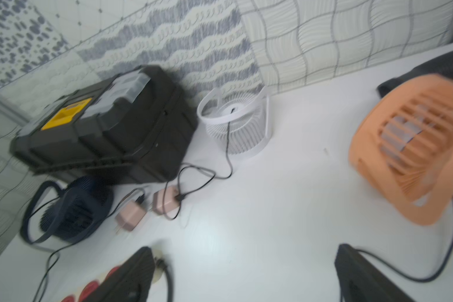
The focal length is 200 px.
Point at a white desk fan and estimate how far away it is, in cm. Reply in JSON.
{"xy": [242, 109], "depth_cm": 34.8}
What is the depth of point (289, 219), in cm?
29.7
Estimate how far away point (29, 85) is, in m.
0.591
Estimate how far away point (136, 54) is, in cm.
50.2
